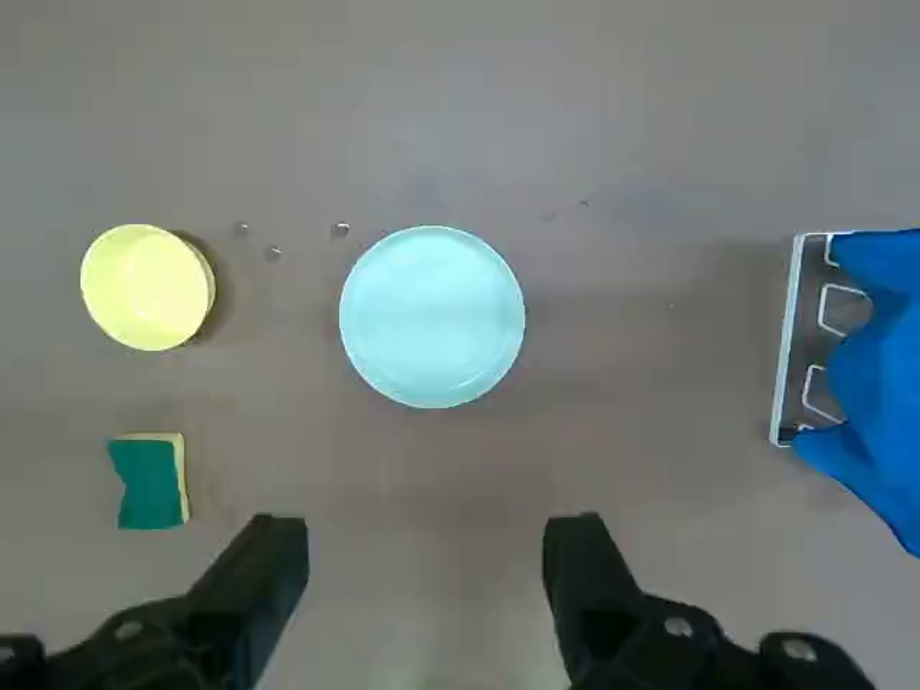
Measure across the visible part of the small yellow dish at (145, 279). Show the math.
True size ≈ 11.6 cm
Edge pixels: (118, 341), (172, 233)
Size in the image = √((172 − 118)² + (341 − 233)²) = 121 px
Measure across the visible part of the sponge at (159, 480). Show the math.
True size ≈ 6.5 cm
Edge pixels: (124, 483), (184, 478)
Size in the image = √((184 − 124)² + (483 − 478)²) = 60 px
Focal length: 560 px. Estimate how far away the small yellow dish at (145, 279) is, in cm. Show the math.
Depth = focal length × true size / size in the image = 560 × 11.6 / 121 = 53.7 cm
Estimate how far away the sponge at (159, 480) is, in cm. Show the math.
Depth = focal length × true size / size in the image = 560 × 6.5 / 60 = 60.7 cm
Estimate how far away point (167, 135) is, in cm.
53.0
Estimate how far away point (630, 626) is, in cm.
9.4
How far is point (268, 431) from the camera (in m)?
0.599
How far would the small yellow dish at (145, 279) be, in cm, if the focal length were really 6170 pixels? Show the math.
Depth = focal length × true size / size in the image = 6170 × 11.6 / 121 = 591.5 cm
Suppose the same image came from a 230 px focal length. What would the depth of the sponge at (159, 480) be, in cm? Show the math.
Depth = focal length × true size / size in the image = 230 × 6.5 / 60 = 24.9 cm
